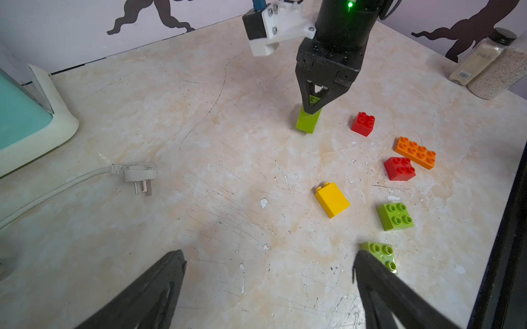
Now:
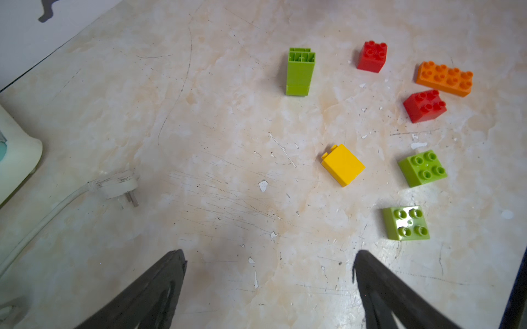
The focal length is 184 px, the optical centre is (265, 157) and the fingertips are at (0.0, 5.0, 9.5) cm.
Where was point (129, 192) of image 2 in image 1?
[148, 180]
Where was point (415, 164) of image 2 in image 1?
[390, 210]
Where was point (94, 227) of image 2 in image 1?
[102, 207]
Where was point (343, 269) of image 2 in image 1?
[323, 291]
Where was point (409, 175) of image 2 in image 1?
[385, 220]
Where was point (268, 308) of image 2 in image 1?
[250, 315]
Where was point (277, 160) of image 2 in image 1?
[279, 185]
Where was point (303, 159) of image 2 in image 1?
[300, 188]
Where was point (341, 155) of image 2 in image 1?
[332, 190]
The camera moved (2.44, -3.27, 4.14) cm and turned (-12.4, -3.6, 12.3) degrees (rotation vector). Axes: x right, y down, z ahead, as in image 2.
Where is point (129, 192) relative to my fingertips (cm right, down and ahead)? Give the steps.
Match in image 1: (148, 180)
Lens distortion: small
With the camera's turn undone = (148, 180) rotated by (12.4, 3.6, -12.3) degrees = (168, 162)
Parallax in x = 168 - 129 = 39 px
Pixels from centre = 168 - 265 = -97 px
Depth = (focal length · move right - pixels from centre · move ahead) / parallax = (184 · 2.44 - (-97) · 4.14) / 39 = (448.96 - (-401.58)) / 39 = 850.54 / 39 = 21.8 cm
Right of the camera ≈ -16.2 cm
Down from the camera ≈ 3.8 cm
Offset = (right, down, depth) - fingertips = (-16.2, 3.8, 21.8) - (0.0, 5.0, 9.5) = (-16.2, -1.2, 12.3) cm
Between the fingers? no
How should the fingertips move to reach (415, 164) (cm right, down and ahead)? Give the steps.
Match in image 1: (390, 210)
Lens distortion: small, but non-square pixels can throw off triangulation
Estimated depth ≈ 20.8 cm
Right of the camera = (x - centre x) · depth / focal length = (415 - 265) · 20.8 / 184 = 17.0 cm
Down from the camera = (y - centre y) · depth / focal length = (164 - 157) · 20.8 / 184 = 0.8 cm
Offset = (right, down, depth) - fingertips = (17.0, 0.8, 20.8) - (0.0, 5.0, 9.5) = (17.0, -4.2, 11.3) cm
Between the fingers? no
